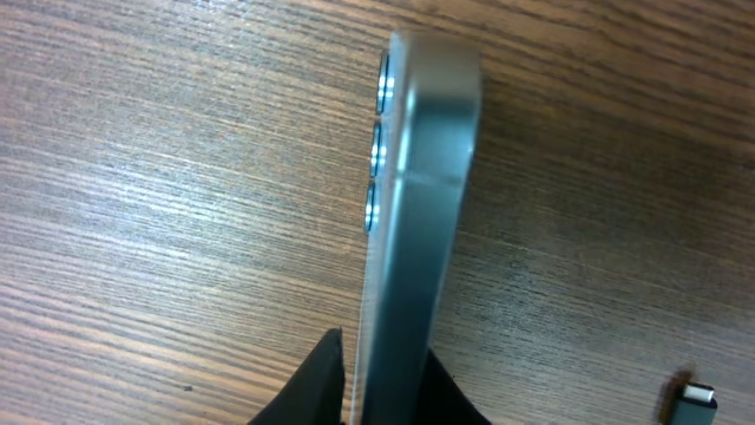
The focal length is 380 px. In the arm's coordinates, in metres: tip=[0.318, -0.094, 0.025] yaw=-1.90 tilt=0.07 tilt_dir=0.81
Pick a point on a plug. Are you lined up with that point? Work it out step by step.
Plug: at (696, 397)
Spot straight below the gripper: (382, 269)
Offset right in the image ~ 0.119 m
Offset up in the image ~ -0.051 m
Image right, in the arm's axes = (cos(yaw), sin(yaw)) = (cos(-1.90), sin(-1.90)) = (-0.323, -0.946)
Image up, in the arm's axes = (-sin(yaw), cos(yaw)) = (0.946, -0.323)
Move = offset right * image right + offset up * image up = 0.119 * (-0.323, -0.946) + (-0.051) * (0.946, -0.323) = (-0.087, -0.096) m
New position = tip + move = (0.318, -0.094) + (-0.087, -0.096) = (0.231, -0.190) m
Length of the move = sqrt((-0.087)**2 + (-0.096)**2) = 0.130 m
Lined up (within 0.02 m)? 0.130 >= 0.02, so no
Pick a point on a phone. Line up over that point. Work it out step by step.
Phone: at (413, 213)
Spot straight below the gripper: (382, 269)
Offset right in the image ~ 0.007 m
Offset up in the image ~ 0.049 m
Image right, in the arm's axes = (cos(yaw), sin(yaw)) = (cos(-1.90), sin(-1.90)) = (-0.323, -0.946)
Image up, in the arm's axes = (-sin(yaw), cos(yaw)) = (0.946, -0.323)
Move = offset right * image right + offset up * image up = 0.007 * (-0.323, -0.946) + 0.049 * (0.946, -0.323) = (0.044, -0.022) m
New position = tip + move = (0.318, -0.094) + (0.044, -0.022) = (0.362, -0.116) m
Length of the move = sqrt(0.044**2 + (-0.022)**2) = 0.049 m
Already lined up (within 0.02 m)? 0.049 >= 0.02, so no
